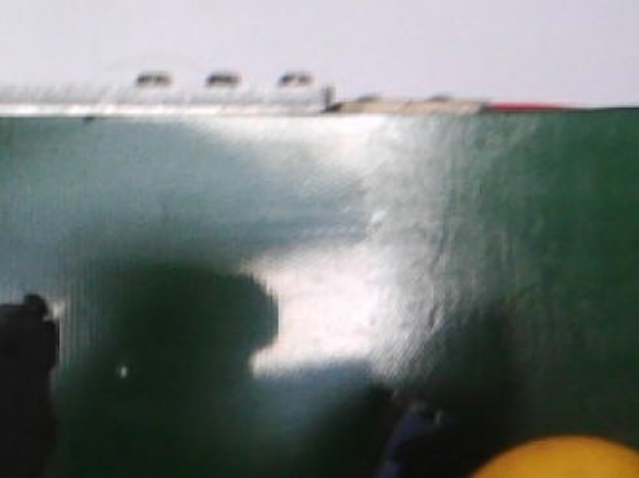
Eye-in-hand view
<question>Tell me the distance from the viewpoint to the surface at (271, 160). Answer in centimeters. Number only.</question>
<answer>18.4</answer>
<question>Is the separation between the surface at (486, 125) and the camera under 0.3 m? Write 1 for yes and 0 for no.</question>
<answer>1</answer>
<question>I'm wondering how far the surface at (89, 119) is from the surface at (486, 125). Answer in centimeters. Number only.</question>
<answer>7.8</answer>
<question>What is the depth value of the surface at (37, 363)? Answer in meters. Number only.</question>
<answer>0.105</answer>
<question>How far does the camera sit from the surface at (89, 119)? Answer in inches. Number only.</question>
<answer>7.1</answer>
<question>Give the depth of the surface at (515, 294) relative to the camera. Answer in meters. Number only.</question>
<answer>0.187</answer>
